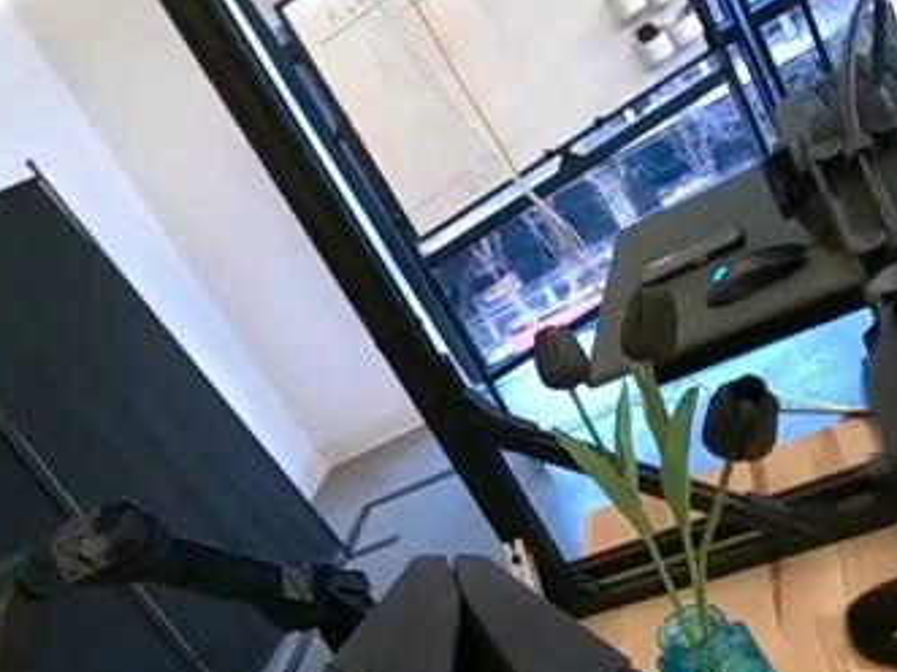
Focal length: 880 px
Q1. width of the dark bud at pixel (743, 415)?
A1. A grasp on the dark bud at pixel (743, 415) requires a jaw opening of about 3.4 centimetres.

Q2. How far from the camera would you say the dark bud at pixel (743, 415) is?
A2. The range from the camera to the dark bud at pixel (743, 415) is 40.7 centimetres.

